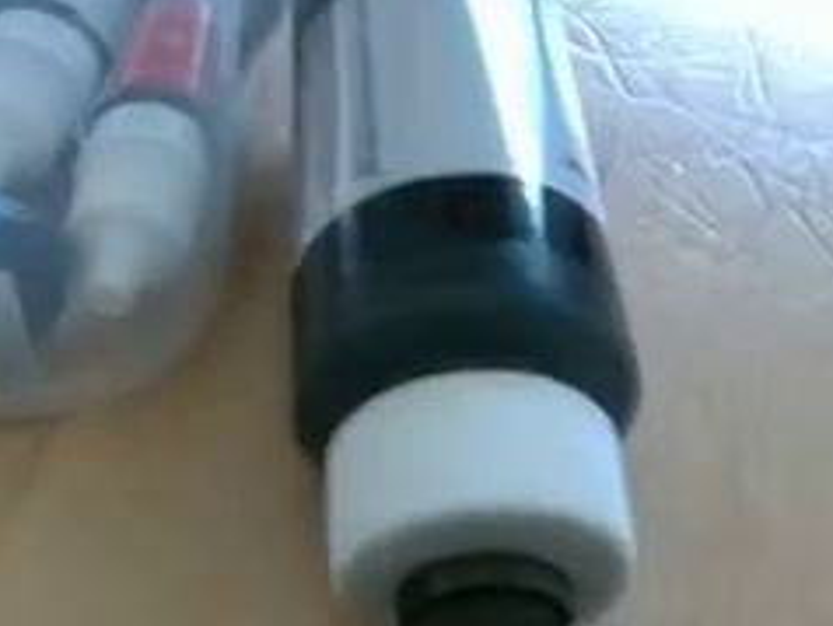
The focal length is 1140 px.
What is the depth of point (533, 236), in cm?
11.0
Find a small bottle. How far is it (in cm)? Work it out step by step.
Location: (463, 372)
Edge pixels: (296, 409), (628, 338)
Size in pixels = √((628 - 296)² + (409 - 338)²) = 340 px
Real size ≈ 3.3 cm
Distance = focal length × real size / size in pixels = 1140 × 3.3 / 340 = 11.1 cm
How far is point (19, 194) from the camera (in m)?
0.126
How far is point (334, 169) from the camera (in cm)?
12.1
